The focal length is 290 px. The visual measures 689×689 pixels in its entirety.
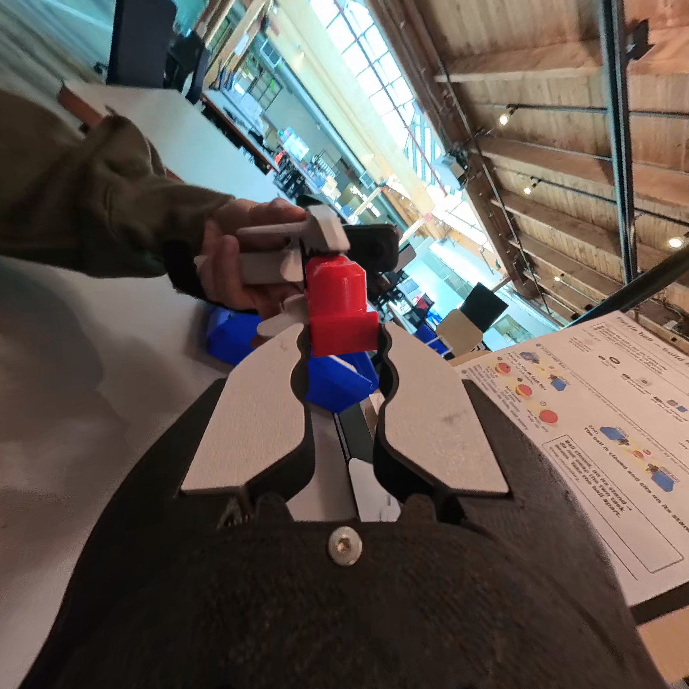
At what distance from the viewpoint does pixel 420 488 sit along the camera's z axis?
0.219 feet

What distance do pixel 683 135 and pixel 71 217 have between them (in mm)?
4280

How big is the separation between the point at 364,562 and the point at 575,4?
4.265 meters

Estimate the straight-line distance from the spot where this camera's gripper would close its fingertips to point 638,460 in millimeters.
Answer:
386

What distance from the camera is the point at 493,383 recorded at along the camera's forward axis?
410 millimetres

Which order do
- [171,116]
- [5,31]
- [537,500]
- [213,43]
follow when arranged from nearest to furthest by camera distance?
1. [537,500]
2. [171,116]
3. [5,31]
4. [213,43]

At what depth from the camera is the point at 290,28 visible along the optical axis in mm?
4680

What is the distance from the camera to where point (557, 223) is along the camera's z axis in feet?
15.418

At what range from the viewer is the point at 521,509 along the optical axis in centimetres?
5.9

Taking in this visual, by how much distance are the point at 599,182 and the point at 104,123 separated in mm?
4605

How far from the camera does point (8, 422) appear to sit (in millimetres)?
198

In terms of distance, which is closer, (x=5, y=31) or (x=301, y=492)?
(x=301, y=492)

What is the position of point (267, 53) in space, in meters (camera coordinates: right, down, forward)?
(-1.292, -4.860, 4.831)

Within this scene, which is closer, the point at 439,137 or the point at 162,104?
the point at 162,104

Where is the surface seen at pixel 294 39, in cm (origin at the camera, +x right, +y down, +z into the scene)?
(-82.9, -501.5, 475.6)

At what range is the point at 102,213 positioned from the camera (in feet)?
0.752

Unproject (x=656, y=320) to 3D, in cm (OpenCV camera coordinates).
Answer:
(468.1, -35.2, 433.2)

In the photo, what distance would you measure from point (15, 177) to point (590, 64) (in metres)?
3.930

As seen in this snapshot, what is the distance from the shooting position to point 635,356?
0.408m

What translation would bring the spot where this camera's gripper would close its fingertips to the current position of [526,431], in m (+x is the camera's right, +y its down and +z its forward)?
(0.224, 0.115, 0.212)

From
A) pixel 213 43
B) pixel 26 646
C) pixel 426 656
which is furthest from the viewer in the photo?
pixel 213 43

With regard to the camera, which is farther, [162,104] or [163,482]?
[162,104]

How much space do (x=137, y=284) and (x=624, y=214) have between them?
4.366m

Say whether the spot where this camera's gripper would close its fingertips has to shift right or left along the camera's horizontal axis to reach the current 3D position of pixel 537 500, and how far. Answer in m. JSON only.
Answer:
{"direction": "right", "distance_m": 0.040}

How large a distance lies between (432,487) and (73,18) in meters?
6.231

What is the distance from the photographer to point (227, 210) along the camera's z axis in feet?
0.777

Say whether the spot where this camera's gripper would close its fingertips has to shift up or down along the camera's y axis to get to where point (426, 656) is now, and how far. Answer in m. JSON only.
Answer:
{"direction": "down", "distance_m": 0.050}
